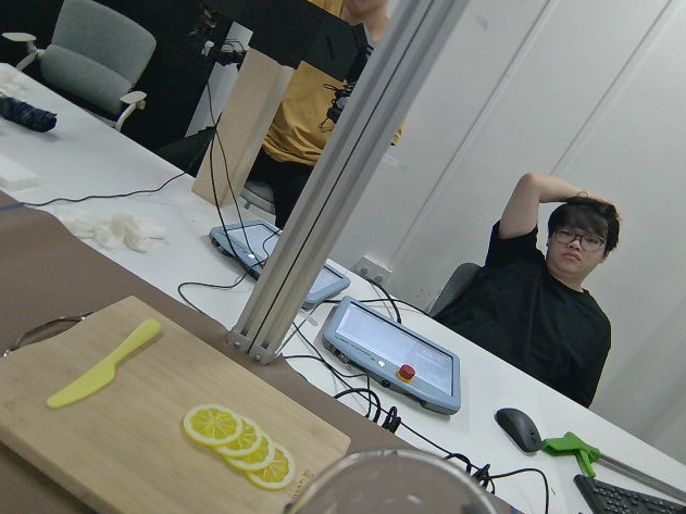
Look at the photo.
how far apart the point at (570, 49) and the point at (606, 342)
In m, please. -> 1.3 m
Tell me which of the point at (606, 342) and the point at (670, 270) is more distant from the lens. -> The point at (670, 270)
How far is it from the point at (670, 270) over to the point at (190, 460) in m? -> 2.5 m
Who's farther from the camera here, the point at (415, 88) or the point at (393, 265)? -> The point at (393, 265)
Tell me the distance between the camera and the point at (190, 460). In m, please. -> 0.5 m
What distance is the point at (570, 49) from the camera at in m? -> 2.1 m
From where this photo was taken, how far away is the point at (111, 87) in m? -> 2.3 m
